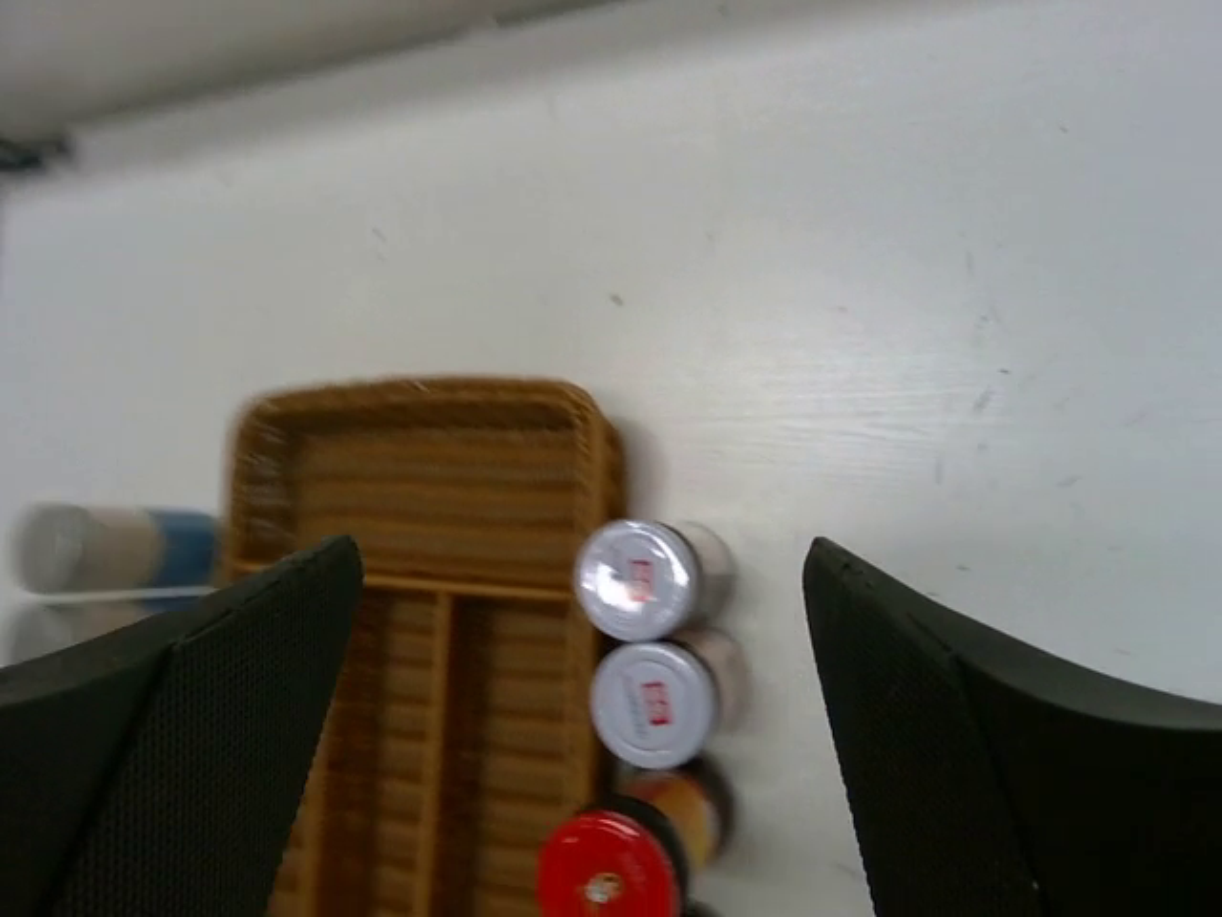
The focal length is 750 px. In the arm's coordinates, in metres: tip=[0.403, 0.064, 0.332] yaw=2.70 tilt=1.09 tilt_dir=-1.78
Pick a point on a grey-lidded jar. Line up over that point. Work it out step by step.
Grey-lidded jar: pixel (646, 577)
Where the gripper would land: (819, 573)
Gap right in the picture ≈ -0.072 m
Gap up in the picture ≈ -0.003 m
Picture right, in the arm's axes = (cos(yaw), sin(yaw)) = (cos(2.70), sin(2.70)) = (-0.904, 0.427)
Picture up, in the arm's axes = (-sin(yaw), cos(yaw)) = (-0.427, -0.904)
Move = gap right · picture right + gap up · picture up = -0.072 · (-0.904, 0.427) + (-0.003) · (-0.427, -0.904) = (0.066, -0.028) m
Goal = tip + move = (0.403, 0.064) + (0.066, -0.028) = (0.469, 0.036) m
Length of the move = √(0.066² + (-0.028)²) = 0.072 m
Lined up to begin with (within 0.02 m)? 0.072 ≥ 0.02, so no
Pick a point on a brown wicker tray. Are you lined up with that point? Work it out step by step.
Brown wicker tray: pixel (468, 486)
Where the gripper would land: (819, 573)
Gap right in the picture ≈ -0.236 m
Gap up in the picture ≈ 0.061 m
Picture right, in the arm's axes = (cos(yaw), sin(yaw)) = (cos(2.70), sin(2.70)) = (-0.904, 0.427)
Picture up, in the arm's axes = (-sin(yaw), cos(yaw)) = (-0.427, -0.904)
Move = gap right · picture right + gap up · picture up = -0.236 · (-0.904, 0.427) + 0.061 · (-0.427, -0.904) = (0.187, -0.156) m
Goal = tip + move = (0.403, 0.064) + (0.187, -0.156) = (0.590, -0.092) m
Length of the move = √(0.187² + (-0.156)²) = 0.244 m
Lined up (within 0.02 m)? 0.244 ≥ 0.02, so no
